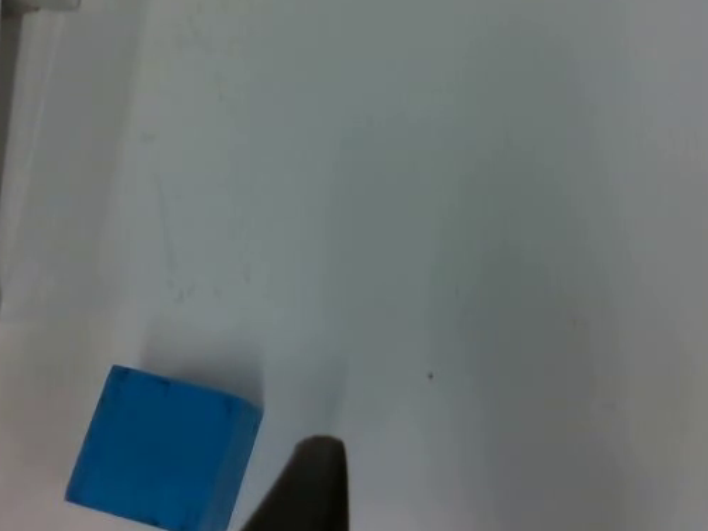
Need depth of the spot at pixel (301, 96) from the camera.
The camera is 39.1 cm from the spot at pixel (301, 96).
Distance from the spot at pixel (394, 13) to the spot at pixel (228, 342)?
Straight line: 17.0 cm.
Which one's nearer, the spot at pixel (394, 13) or the spot at pixel (628, 370)?
Closer: the spot at pixel (628, 370)
How far is the spot at pixel (653, 489) located from the spot at pixel (628, 370)?
Straight line: 4.6 cm.
Compute the depth of the spot at pixel (228, 342) in camera coordinates.
Its depth is about 36.0 cm.
Tell me the distance from the viewpoint to the spot at pixel (664, 199).
I'd estimate 36.0 cm.
What's the camera depth reading for the spot at pixel (653, 489)?
Looks like 32.6 cm.
